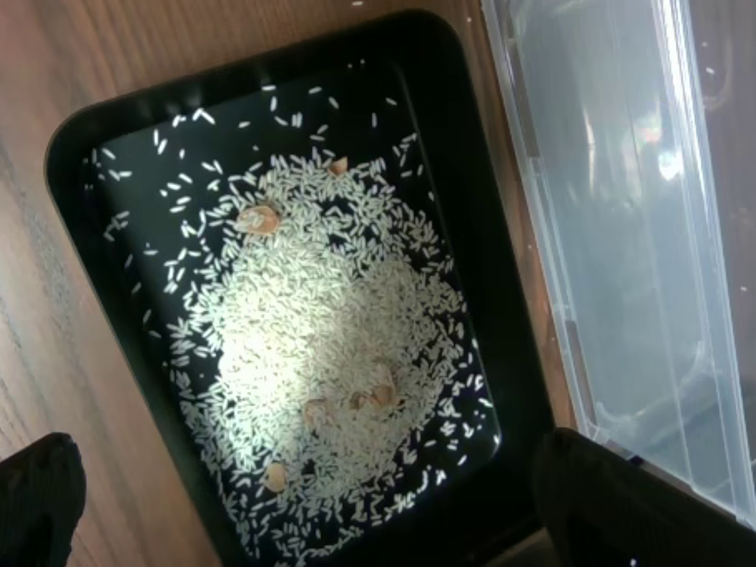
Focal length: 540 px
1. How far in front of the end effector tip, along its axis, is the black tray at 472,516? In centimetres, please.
Something like 15.5 cm.
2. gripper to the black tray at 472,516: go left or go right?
Hmm, right.
